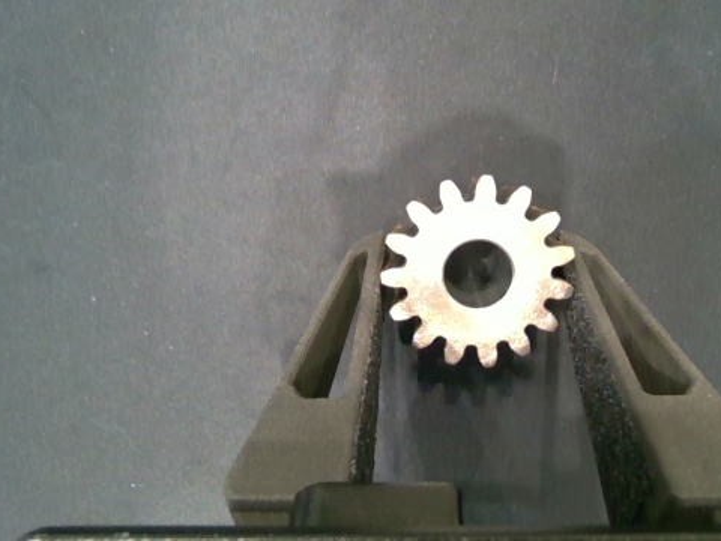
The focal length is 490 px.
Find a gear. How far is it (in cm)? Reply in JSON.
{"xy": [479, 223], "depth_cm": 10.5}
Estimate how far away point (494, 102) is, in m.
0.121
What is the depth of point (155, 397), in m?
0.136
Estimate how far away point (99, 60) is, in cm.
12.1
